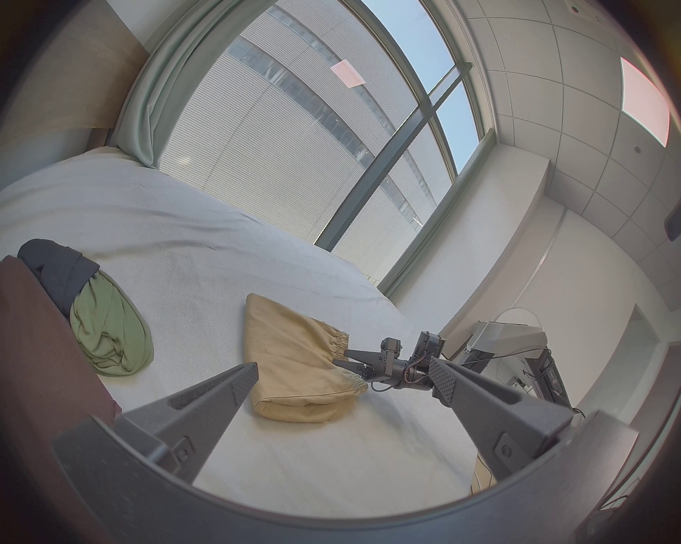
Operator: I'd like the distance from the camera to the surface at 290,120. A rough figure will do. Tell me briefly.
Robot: 0.92 m from the camera.
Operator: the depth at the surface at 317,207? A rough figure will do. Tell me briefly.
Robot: Somewhere near 1.41 m.
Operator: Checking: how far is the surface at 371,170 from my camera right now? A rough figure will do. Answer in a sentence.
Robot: It's roughly 1.39 m from the lens.
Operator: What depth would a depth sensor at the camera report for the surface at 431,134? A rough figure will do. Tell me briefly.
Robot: Depth: 1.45 m.
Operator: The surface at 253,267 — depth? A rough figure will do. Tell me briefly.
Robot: Somewhere near 0.53 m.
